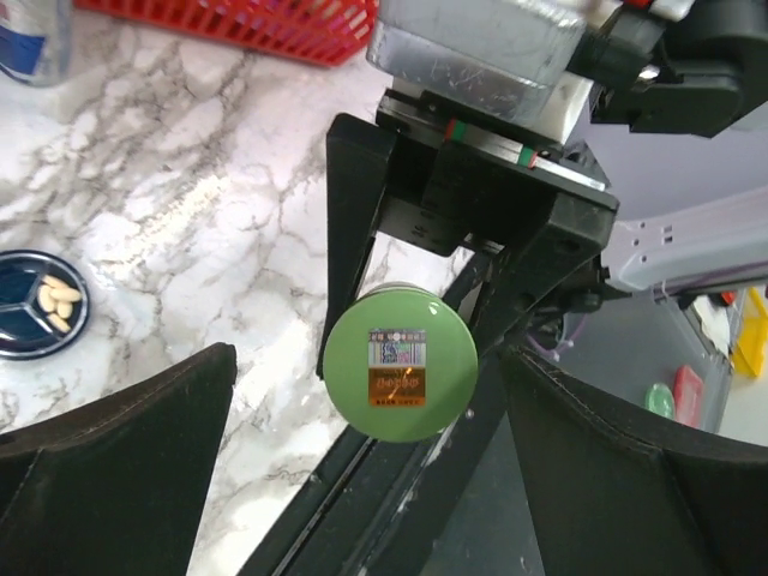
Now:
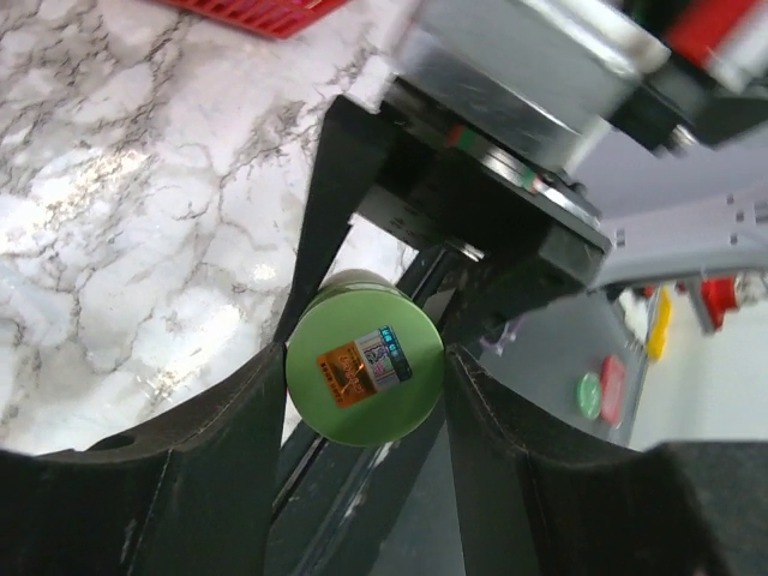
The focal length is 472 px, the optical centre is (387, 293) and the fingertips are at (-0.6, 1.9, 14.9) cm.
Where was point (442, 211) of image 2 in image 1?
[455, 208]
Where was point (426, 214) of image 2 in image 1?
[441, 214]
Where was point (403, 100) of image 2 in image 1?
[398, 108]
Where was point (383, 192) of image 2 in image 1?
[400, 203]
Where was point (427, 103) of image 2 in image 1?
[419, 107]
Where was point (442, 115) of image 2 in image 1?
[435, 115]
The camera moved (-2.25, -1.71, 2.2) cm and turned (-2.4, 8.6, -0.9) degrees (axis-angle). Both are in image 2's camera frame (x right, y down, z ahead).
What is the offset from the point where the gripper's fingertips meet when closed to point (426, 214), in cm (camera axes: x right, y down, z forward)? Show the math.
In image 1: (441, 214)
Lens distortion: small
Corrected for the turn = (441, 214) rotated by (2.4, -8.6, 0.9) degrees = (371, 194)
Shift in x = 371 − 426 = -55 px
Pixels from centre = 371 − 387 = -16 px
Depth = (focal length × move right − pixels from centre × move ahead) ÷ shift = (472 × (-2.25) − (-16) × 2.2) ÷ (-55) = (-1062 − (-35.2)) ÷ (-55) = -1026.8 ÷ (-55) = 18.7 cm
Right of the camera = (x − centre x) × depth ÷ focal length = (426 − 387) × 18.7 ÷ 472 = 1.5 cm
Down from the camera = (y − centre y) × depth ÷ focal length = (214 − 293) × 18.7 ÷ 472 = -3.1 cm
From the fingertips = (right, down, depth) − fingertips = (1.5, -3.1, 18.7) − (-0.6, 1.9, 14.9) = (2.1, -5.0, 3.8) cm
Between the fingers? no
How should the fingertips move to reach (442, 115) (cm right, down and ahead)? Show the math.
In image 1: (435, 115)
Lens distortion: small
Corrected for the turn = (435, 115) rotated by (2.4, -8.6, 0.9) degrees = (367, 93)
Shift in x = 367 − 442 = -75 px
Pixels from centre = 367 − 387 = -20 px
Depth = (focal length × move right − pixels from centre × move ahead) ÷ shift = (472 × (-2.25) − (-20) × 2.2) ÷ (-75) = (-1062 − (-44)) ÷ (-75) = -1018 ÷ (-75) = 13.6 cm
Right of the camera = (x − centre x) × depth ÷ focal length = (442 − 387) × 13.6 ÷ 472 = 1.6 cm
Down from the camera = (y − centre y) × depth ÷ focal length = (115 − 293) × 13.6 ÷ 472 = -5.1 cm
From the fingertips = (right, down, depth) − fingertips = (1.6, -5.1, 13.6) − (-0.6, 1.9, 14.9) = (2.2, -7.0, -1.3) cm
Between the fingers? no
